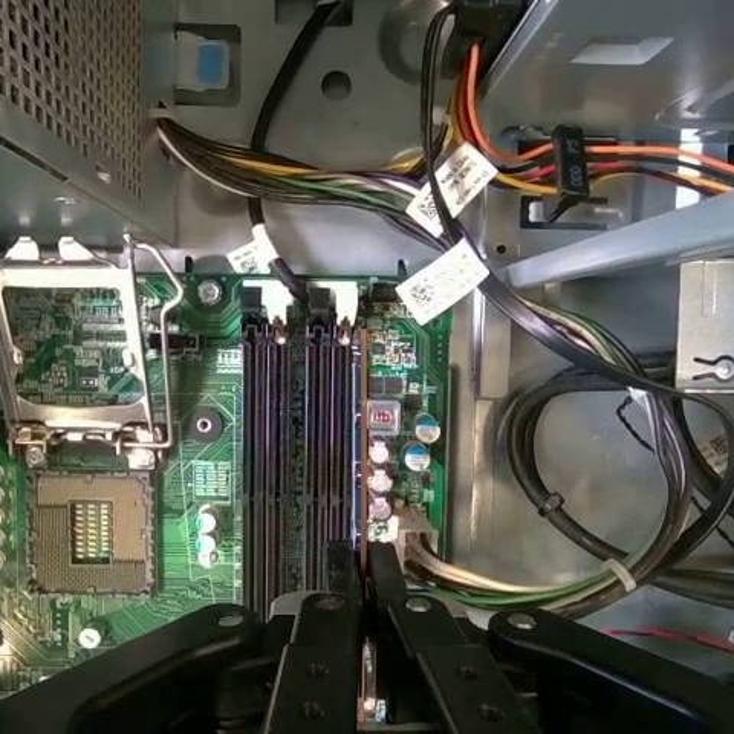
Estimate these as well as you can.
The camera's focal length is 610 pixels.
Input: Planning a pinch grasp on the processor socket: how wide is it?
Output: The width across the processor socket works out to 4.0 cm.
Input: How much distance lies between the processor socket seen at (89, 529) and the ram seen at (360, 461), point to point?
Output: The processor socket and the ram are 9.4 cm apart.
